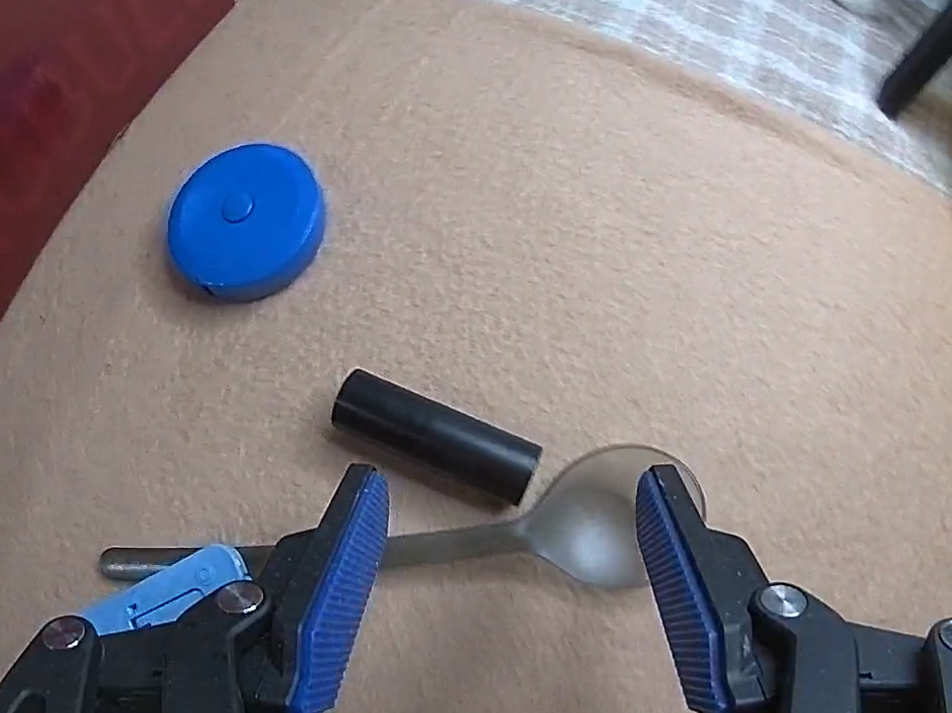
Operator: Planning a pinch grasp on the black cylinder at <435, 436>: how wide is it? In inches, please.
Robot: Approximately 0.6 in.
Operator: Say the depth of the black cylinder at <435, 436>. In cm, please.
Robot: The black cylinder at <435, 436> sits about 14.7 cm away.
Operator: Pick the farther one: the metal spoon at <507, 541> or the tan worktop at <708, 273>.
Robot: The tan worktop is further.
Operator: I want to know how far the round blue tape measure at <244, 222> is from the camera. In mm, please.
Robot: 167 mm.
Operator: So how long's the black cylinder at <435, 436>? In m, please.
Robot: Looks like 0.052 m.
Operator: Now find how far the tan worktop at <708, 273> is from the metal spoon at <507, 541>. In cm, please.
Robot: Looks like 9.8 cm.
